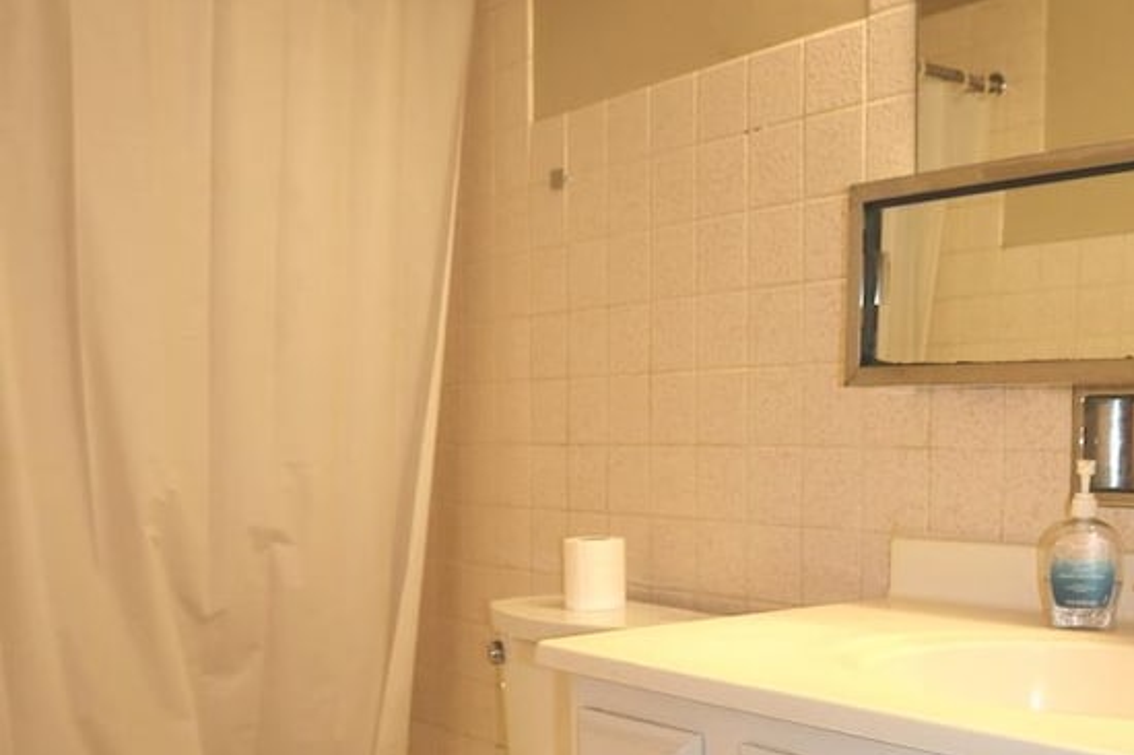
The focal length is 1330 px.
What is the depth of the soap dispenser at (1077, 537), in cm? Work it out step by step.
Edges: (1079, 458), (1079, 629)
Actual span ≈ 17.6 cm
Span in the image = 629 − 458 = 171 px
Depth = focal length × actual span ÷ span in the image = 1330 × 17.6 ÷ 171 = 136.9 cm
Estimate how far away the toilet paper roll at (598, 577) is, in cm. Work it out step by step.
Edges: (595, 536), (595, 618)
Actual span ≈ 11.7 cm
Span in the image = 618 − 536 = 82 px
Depth = focal length × actual span ÷ span in the image = 1330 × 11.7 ÷ 82 = 189.8 cm
